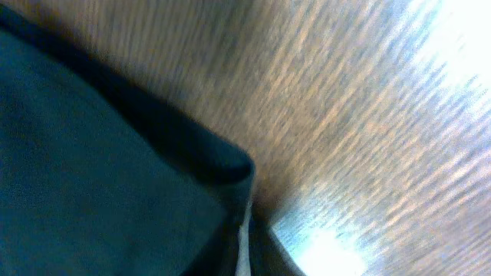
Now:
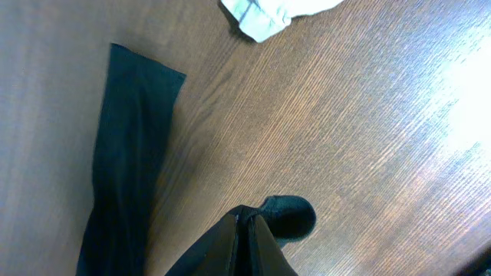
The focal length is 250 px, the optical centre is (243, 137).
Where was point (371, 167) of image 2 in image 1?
[454, 171]
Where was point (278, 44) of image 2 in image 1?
out of view
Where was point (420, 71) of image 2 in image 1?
out of view
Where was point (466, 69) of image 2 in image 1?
out of view
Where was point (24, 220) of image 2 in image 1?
out of view
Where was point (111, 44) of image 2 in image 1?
out of view
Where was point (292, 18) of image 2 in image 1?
out of view
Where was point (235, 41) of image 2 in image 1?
out of view
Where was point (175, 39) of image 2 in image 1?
out of view
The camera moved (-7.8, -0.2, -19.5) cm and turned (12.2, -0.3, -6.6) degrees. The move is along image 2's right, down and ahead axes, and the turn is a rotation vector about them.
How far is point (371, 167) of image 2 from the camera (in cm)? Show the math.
Same point in image 1: (454, 171)
Lens distortion: small
Corrected for the turn = (454, 171) rotated by (-12.2, 0.3, 6.6) degrees = (461, 254)
Disparity in x = 461 − 371 = 90 px
Pixels from centre = 461 − 243 = 218 px
Depth = (focal length × move right − pixels from centre × move ahead) ÷ disparity = (250 × (-7.8) − 218 × (-19.5)) ÷ 90 = (-1950 − (-4251)) ÷ 90 = 2301 ÷ 90 = 25.6 cm
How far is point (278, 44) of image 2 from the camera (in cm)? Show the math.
Same point in image 1: out of view, so can't triangulate
Estimated depth ≈ 26.5 cm
